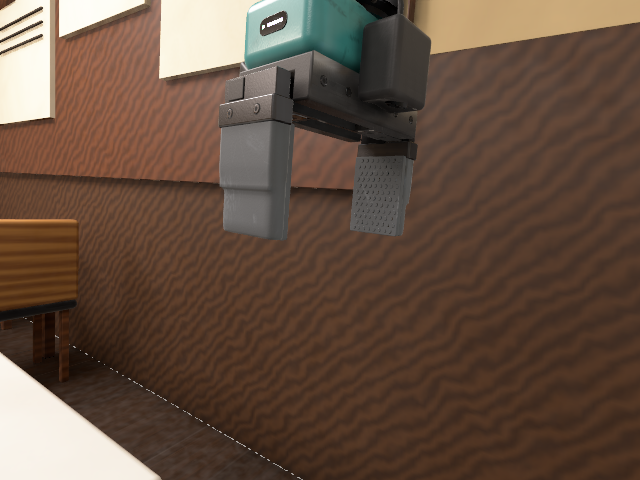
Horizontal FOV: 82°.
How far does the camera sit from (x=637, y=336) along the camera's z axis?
2.737ft

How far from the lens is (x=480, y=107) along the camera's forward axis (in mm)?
991

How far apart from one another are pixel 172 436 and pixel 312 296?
92.4 cm

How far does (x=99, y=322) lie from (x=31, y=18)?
6.533ft

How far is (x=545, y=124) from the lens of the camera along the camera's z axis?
912 mm

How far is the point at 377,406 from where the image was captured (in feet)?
3.941

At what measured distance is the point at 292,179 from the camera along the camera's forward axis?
129.9 cm

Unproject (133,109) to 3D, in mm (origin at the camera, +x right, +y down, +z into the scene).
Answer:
(-928, -650, 1817)

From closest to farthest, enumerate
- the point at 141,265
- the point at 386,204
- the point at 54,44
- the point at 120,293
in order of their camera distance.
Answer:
the point at 386,204 → the point at 141,265 → the point at 120,293 → the point at 54,44

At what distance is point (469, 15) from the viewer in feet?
3.268

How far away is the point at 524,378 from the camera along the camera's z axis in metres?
0.963

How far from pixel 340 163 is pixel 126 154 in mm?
1271

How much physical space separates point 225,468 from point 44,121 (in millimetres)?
2384

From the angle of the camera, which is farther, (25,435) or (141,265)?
(141,265)

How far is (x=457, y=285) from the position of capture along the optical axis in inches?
41.16

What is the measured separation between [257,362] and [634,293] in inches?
48.49

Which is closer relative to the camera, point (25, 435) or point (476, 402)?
point (25, 435)

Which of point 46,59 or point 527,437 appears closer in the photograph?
point 527,437

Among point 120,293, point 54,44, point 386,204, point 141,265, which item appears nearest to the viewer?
point 386,204

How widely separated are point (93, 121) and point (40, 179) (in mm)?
882

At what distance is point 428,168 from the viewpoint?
3.528 ft

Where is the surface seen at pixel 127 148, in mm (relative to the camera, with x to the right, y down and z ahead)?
(-982, -467, 1861)

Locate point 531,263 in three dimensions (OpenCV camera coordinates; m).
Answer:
(0.546, 0.061, 0.942)
